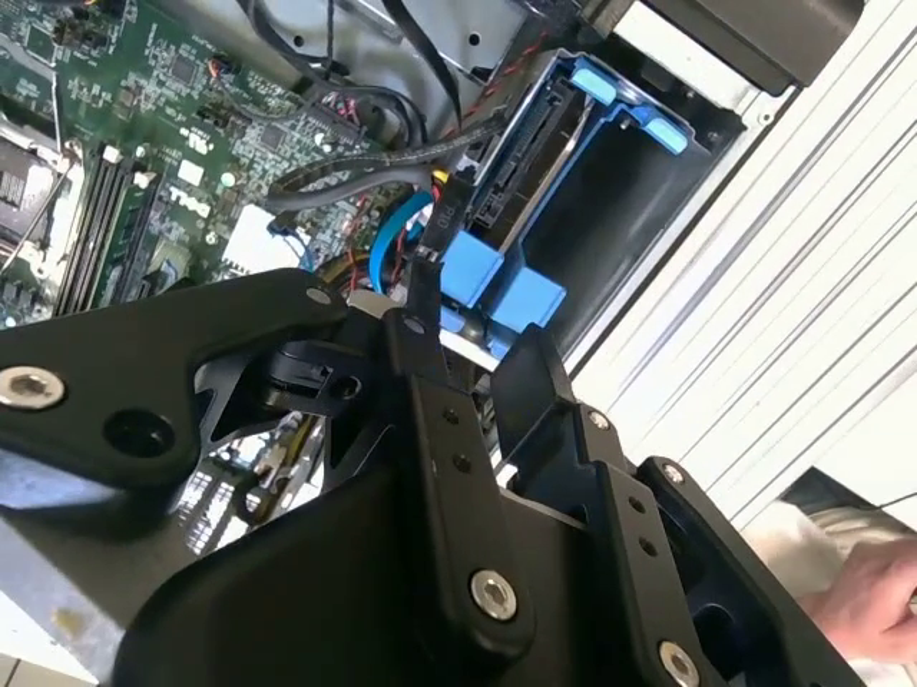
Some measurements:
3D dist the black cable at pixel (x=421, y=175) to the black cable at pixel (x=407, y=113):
125 mm.
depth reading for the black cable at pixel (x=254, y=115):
329 mm.
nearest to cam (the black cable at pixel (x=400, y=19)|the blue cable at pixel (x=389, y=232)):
The black cable.
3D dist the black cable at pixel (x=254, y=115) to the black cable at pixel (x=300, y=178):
163 mm.
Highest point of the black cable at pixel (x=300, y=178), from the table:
176 mm.
